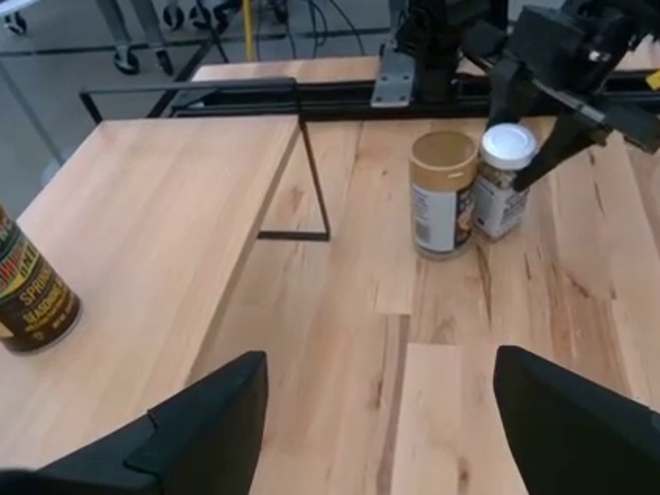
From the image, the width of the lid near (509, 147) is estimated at 4.5 centimetres.
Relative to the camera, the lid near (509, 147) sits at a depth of 42.5 centimetres.
